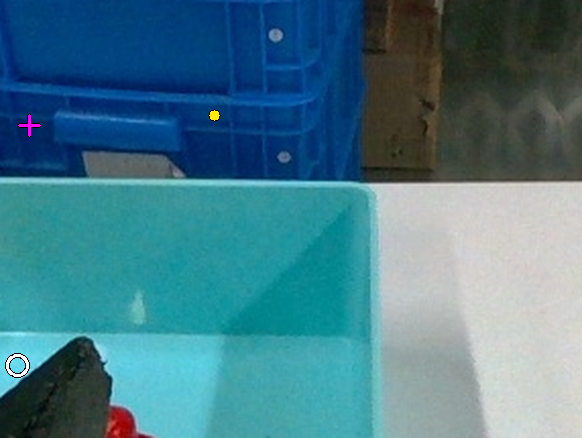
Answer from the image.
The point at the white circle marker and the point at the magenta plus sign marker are 11.3 inches apart.
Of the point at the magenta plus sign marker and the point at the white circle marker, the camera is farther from the point at the magenta plus sign marker.
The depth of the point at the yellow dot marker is 25.8 inches.
